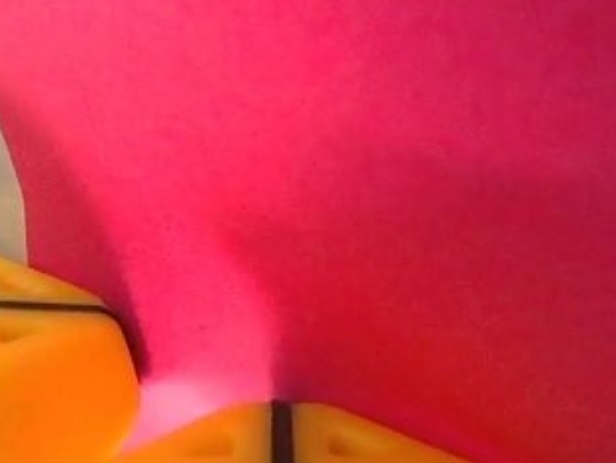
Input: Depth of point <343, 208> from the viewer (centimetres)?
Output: It's roughly 7.8 centimetres from the lens.
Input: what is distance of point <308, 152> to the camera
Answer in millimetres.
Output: Estimated at 78 millimetres.
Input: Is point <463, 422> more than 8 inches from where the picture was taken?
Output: nope
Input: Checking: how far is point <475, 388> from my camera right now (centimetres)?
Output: 7.9 centimetres or so.
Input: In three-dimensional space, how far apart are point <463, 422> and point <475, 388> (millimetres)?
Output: Around 5 millimetres, point to point.
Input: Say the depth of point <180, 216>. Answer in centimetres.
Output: Close to 9.1 centimetres.
